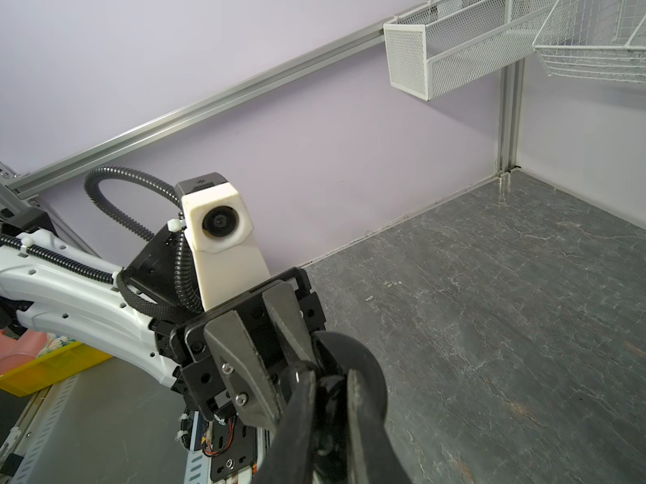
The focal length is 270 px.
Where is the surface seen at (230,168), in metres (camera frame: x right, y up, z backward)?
(-0.193, 0.145, -0.571)

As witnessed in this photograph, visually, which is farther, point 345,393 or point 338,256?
point 338,256

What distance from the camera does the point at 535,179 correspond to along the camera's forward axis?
0.628 metres

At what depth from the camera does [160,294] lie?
0.761 feet

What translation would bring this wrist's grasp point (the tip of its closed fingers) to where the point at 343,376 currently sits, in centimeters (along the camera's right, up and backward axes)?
(0.6, 0.2, -0.3)

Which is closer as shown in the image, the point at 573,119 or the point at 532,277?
the point at 532,277

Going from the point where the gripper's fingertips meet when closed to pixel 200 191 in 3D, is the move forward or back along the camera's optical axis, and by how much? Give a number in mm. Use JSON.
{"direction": "forward", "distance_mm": 69}

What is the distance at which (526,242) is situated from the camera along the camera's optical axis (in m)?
0.513

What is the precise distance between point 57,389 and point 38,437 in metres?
0.103

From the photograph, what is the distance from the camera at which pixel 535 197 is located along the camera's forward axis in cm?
58.7

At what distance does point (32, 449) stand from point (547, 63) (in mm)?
1116

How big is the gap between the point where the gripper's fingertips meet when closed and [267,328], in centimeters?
10.2

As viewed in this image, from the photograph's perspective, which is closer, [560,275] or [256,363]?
[256,363]

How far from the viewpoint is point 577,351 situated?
0.366 metres

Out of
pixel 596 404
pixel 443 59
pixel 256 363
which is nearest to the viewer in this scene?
pixel 256 363

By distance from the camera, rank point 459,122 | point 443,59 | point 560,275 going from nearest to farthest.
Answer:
point 443,59, point 560,275, point 459,122

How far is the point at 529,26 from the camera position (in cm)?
40.9

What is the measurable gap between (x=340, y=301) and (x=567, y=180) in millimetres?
556

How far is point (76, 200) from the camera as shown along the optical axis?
0.548 meters

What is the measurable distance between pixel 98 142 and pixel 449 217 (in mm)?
731

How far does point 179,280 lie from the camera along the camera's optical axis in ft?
0.653

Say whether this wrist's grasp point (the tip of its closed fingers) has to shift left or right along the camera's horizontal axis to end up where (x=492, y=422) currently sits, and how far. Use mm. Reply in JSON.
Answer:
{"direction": "right", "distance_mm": 214}

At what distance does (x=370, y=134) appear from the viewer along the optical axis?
0.599 m

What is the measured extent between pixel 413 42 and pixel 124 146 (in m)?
0.528

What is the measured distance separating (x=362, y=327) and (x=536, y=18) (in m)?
0.548

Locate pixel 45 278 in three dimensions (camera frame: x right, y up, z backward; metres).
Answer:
(-0.280, -0.034, -0.283)

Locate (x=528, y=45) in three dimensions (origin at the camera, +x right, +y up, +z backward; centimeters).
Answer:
(33.7, 30.1, -42.7)
